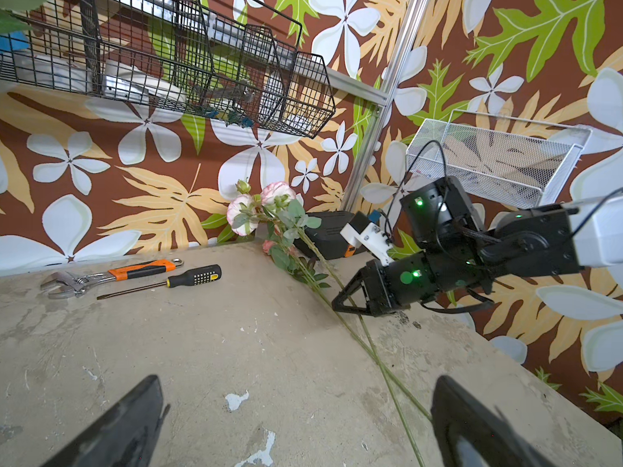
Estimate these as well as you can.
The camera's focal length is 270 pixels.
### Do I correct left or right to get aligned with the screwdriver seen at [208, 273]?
Left

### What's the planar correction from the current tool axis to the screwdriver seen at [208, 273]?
Left: 16.2 cm, down: 19.0 cm

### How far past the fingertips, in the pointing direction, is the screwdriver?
~35.3 cm

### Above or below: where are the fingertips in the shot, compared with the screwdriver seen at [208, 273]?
Below

